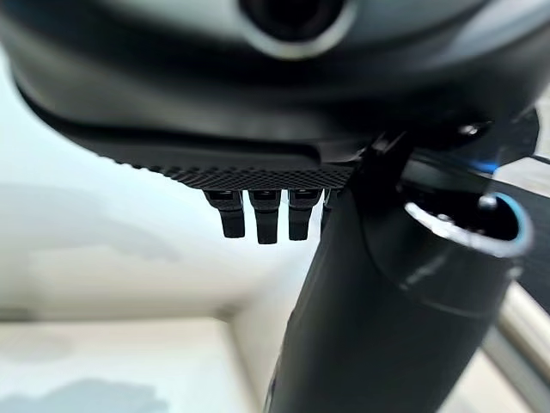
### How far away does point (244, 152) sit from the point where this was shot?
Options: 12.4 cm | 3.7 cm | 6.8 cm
6.8 cm

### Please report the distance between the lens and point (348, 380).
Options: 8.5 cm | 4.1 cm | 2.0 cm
8.5 cm

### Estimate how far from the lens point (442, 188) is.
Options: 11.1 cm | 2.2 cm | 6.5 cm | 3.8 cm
6.5 cm

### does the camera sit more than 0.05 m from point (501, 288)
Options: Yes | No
Yes

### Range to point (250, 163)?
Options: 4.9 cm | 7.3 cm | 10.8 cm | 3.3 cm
7.3 cm

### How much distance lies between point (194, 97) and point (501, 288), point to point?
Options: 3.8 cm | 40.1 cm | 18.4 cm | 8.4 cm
8.4 cm

